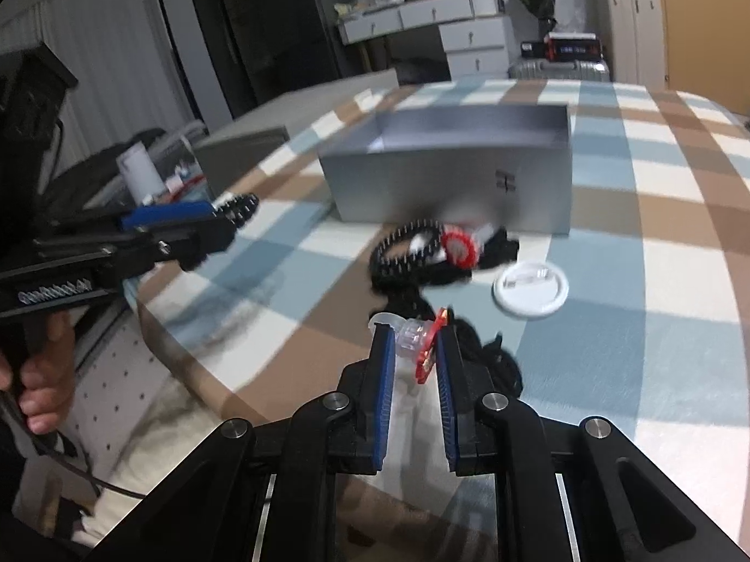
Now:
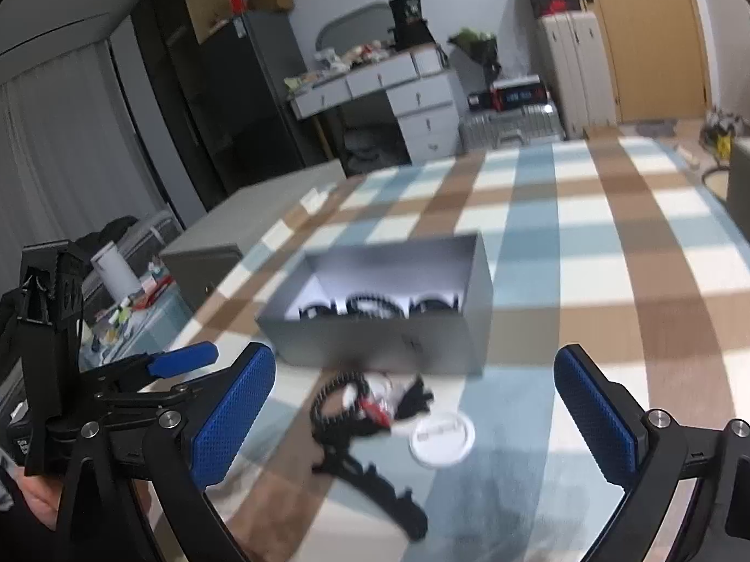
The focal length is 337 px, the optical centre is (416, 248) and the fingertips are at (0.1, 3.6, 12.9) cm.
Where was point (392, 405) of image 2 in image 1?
[480, 240]
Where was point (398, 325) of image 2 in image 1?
[492, 159]
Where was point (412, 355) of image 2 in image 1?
[499, 201]
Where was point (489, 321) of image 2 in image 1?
[571, 193]
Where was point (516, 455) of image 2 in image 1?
[613, 310]
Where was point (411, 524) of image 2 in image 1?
[502, 370]
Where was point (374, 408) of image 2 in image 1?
[462, 238]
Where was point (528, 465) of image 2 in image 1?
[627, 319]
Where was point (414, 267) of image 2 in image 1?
[495, 130]
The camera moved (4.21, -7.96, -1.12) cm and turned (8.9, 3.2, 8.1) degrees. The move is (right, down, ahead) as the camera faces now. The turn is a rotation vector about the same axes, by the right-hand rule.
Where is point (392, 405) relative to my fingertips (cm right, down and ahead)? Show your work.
Match in image 1: (480, 240)
Lens distortion: too large to triangulate
Depth by eye ≈ 22.1 cm
Right of the camera ≈ -1.7 cm
Down from the camera ≈ 11.2 cm
Offset = (right, down, depth) - fingertips = (-1.7, 11.2, 22.1) - (0.1, 3.6, 12.9) = (-1.8, 7.6, 9.2) cm
Is that point where the fingertips would close? no
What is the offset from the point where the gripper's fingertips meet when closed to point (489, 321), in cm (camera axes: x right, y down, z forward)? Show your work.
Match in image 1: (571, 193)
Lens distortion: too large to triangulate
Depth by eye ≈ 25.9 cm
Right of the camera ≈ 5.8 cm
Down from the camera ≈ 5.8 cm
Offset = (right, down, depth) - fingertips = (5.8, 5.8, 25.9) - (0.1, 3.6, 12.9) = (5.7, 2.2, 13.0) cm
Is that point where the fingertips would close? no
